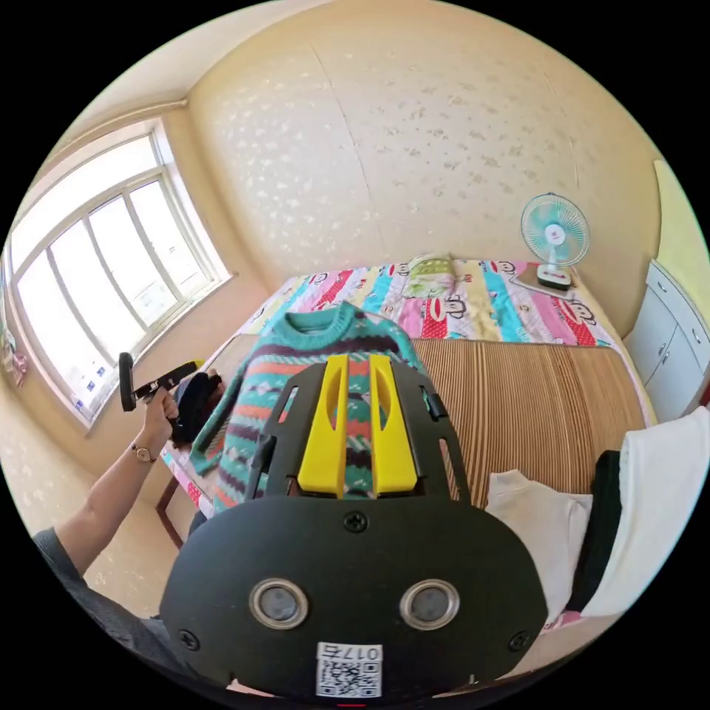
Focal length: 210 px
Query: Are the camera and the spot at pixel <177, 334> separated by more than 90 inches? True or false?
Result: false
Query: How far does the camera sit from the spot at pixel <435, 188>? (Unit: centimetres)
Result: 98.3
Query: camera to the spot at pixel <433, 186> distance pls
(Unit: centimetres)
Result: 98.2
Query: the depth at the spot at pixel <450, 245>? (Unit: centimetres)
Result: 122.8
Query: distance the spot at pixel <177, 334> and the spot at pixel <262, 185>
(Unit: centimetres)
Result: 148.4
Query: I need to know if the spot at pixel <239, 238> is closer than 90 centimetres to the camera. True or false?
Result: false
